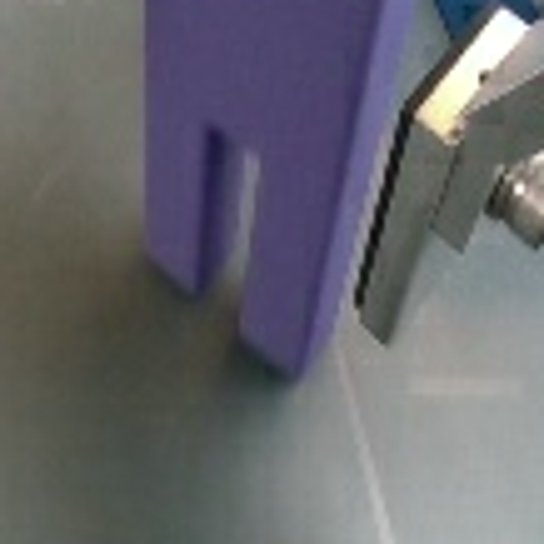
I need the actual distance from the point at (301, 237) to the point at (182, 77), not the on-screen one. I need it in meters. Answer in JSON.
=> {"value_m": 0.037}
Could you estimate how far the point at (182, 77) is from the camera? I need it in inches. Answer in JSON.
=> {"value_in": 6.7}
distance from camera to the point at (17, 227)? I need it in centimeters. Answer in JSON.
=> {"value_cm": 21.4}
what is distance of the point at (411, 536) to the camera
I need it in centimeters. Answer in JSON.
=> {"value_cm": 18.9}
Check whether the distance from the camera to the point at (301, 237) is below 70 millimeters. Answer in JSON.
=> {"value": false}
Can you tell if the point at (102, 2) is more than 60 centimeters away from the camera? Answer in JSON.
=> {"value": false}
